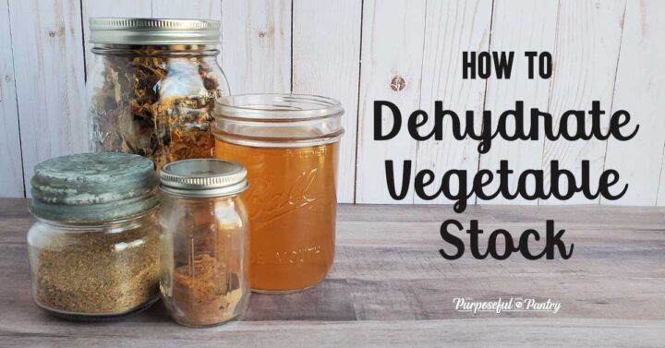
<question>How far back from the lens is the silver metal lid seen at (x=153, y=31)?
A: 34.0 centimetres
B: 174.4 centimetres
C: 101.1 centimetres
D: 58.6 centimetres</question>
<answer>D</answer>
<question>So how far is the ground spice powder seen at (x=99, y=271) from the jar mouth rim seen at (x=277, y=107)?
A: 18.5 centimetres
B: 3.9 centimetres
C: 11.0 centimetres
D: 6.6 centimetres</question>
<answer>A</answer>
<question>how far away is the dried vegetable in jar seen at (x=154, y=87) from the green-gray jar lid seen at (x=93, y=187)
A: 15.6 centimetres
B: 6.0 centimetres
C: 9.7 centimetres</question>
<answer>C</answer>
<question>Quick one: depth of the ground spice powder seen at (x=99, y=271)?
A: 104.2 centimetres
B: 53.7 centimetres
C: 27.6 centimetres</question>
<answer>B</answer>
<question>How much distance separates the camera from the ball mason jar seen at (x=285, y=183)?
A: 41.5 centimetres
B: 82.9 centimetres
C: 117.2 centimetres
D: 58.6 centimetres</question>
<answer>D</answer>
